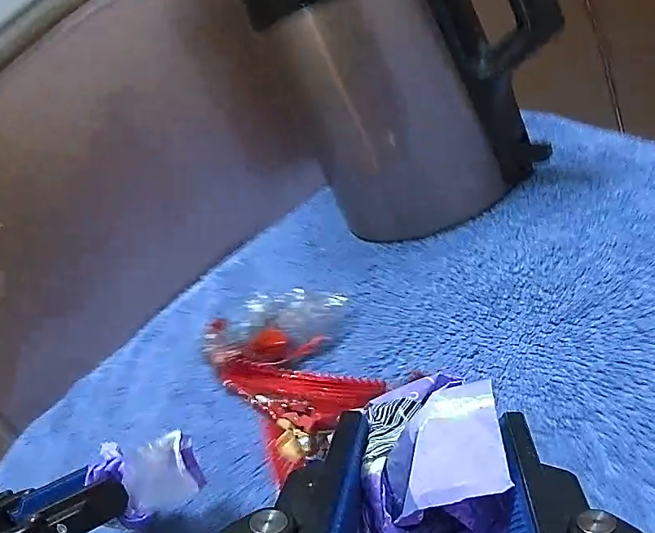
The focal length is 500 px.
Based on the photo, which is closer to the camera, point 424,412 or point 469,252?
point 424,412

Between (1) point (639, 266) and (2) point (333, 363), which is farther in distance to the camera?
(2) point (333, 363)

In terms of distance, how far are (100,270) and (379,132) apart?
0.282 m

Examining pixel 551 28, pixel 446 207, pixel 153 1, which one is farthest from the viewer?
pixel 153 1

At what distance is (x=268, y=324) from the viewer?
27.8 centimetres

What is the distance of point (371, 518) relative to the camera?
10.0 cm

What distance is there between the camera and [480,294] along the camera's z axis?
0.827ft

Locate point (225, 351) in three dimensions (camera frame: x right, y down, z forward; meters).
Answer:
(-0.062, 0.050, 0.294)

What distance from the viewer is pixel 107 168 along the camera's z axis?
1.316 ft

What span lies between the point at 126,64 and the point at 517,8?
1.023ft

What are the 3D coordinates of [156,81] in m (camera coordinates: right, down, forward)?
(-0.152, -0.156, 0.395)

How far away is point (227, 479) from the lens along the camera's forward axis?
0.244 metres

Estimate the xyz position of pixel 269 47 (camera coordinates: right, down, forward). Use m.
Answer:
(-0.041, -0.137, 0.296)

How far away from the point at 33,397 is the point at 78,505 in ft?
0.999

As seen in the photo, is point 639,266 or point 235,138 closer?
point 639,266

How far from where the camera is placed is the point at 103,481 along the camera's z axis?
0.637ft

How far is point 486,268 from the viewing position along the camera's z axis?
26.5 cm

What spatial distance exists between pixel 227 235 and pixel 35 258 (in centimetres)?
18.4

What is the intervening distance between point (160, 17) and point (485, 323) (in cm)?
35.9

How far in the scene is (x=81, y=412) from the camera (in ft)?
1.275

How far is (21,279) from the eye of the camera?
1.294 ft

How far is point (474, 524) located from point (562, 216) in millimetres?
220

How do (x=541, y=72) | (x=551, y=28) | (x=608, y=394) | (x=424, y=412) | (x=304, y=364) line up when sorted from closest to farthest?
(x=424, y=412), (x=608, y=394), (x=551, y=28), (x=304, y=364), (x=541, y=72)
